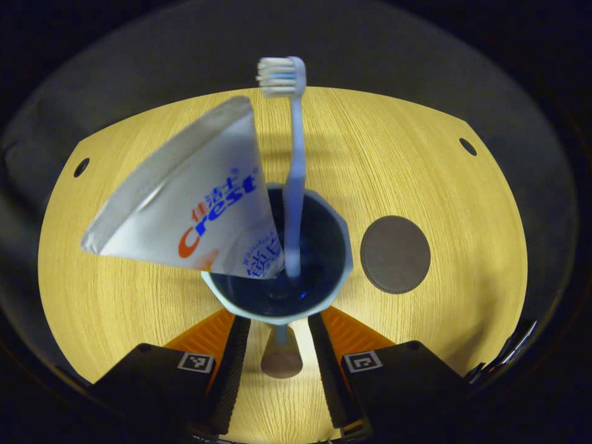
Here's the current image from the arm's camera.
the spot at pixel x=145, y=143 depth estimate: 0.25 m
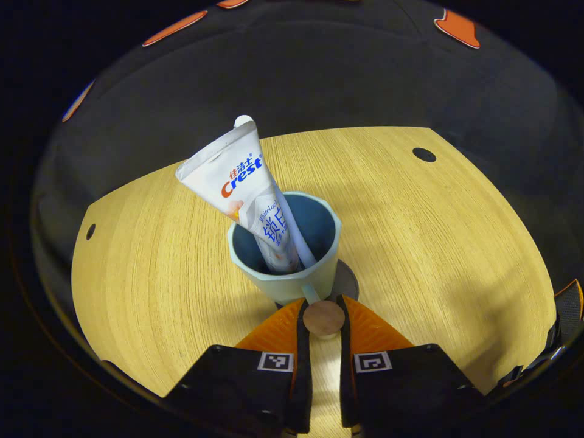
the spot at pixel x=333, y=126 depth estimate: 0.44 m
